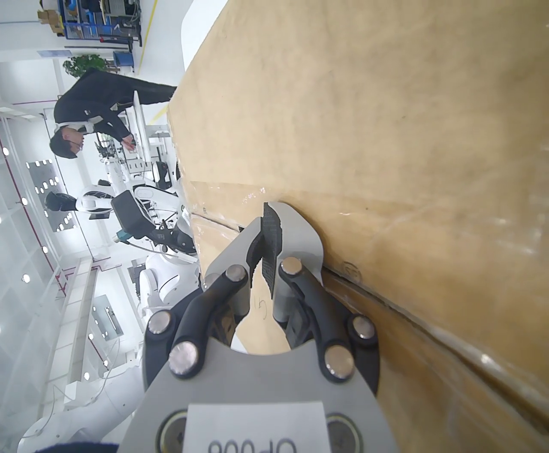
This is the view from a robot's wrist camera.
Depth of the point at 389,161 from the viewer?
3 inches
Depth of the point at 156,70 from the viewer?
130 inches
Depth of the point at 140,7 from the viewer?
131 inches
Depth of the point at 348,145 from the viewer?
3 inches
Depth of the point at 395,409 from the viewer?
3 inches
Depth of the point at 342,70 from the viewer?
3 inches
